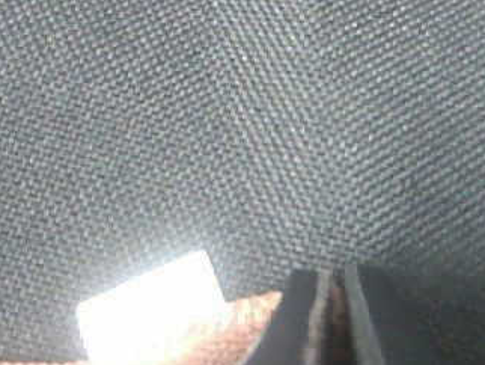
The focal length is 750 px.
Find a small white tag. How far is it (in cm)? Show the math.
Location: (149, 299)
Opposite edges: (80, 338), (215, 275)
Size in the image = √((215 - 80)² + (338 - 275)²) = 149 px
True size ≈ 2.5 cm
Depth = focal length · true size / size in the image = 750 · 2.5 / 149 = 12.6 cm
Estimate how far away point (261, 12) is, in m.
0.136
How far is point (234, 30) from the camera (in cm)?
13.6
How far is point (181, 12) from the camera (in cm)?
14.0
